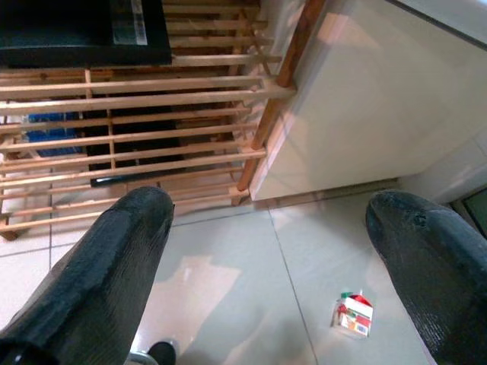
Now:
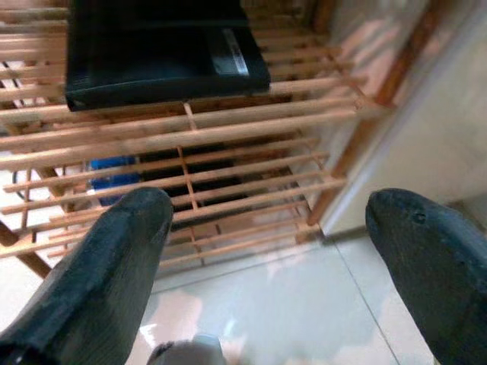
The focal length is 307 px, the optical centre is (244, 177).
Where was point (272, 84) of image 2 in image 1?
[177, 57]
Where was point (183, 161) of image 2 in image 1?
[109, 122]
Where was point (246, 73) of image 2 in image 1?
[144, 45]
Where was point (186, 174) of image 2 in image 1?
[110, 133]
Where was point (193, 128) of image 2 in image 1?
[88, 96]
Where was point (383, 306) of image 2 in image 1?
[299, 268]
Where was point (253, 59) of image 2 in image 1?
[154, 30]
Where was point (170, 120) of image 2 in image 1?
[65, 85]
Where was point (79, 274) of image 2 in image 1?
on the gripper
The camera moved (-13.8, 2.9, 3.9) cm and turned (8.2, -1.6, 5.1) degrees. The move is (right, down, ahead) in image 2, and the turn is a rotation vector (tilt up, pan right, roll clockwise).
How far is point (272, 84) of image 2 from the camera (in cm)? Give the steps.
Same point in image 1: (177, 57)
Lens distortion: small
With the camera's turn undone = (177, 57) rotated by (-8.2, 1.6, -5.1) degrees = (181, 111)
Parallax in x = 181 − 272 = -91 px
Pixels from centre = 181 − 244 = -63 px
Depth = (focal length × move right − pixels from centre × move ahead) / parallax = (307 × (-13.8) − (-63) × 3.9) / (-91) = (-4236.6 − (-245.7)) / (-91) = -3990.9 / (-91) = 43.9 cm
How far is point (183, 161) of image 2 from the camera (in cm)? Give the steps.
Same point in image 1: (109, 122)
Lens distortion: small
With the camera's turn undone = (109, 122) rotated by (-8.2, 1.6, -5.1) degrees = (118, 178)
Parallax in x = 118 − 183 = -65 px
Pixels from centre = 118 − 244 = -126 px
Depth = (focal length × move right − pixels from centre × move ahead) / parallax = (307 × (-13.8) − (-126) × 3.9) / (-65) = (-4236.6 − (-491.4)) / (-65) = -3745.2 / (-65) = 57.6 cm
